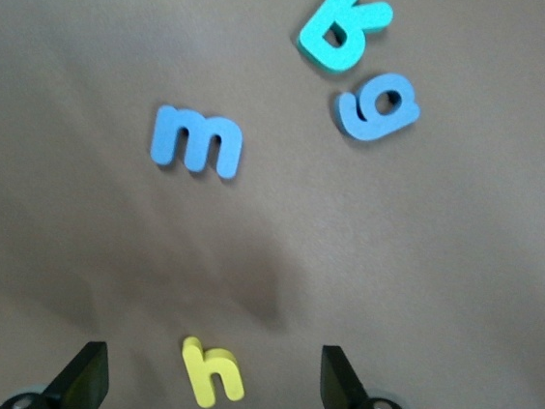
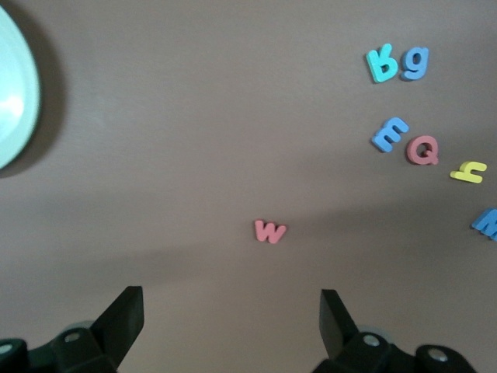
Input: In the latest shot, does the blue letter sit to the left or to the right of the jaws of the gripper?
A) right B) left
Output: A) right
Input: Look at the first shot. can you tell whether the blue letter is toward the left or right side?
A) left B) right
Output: A) left
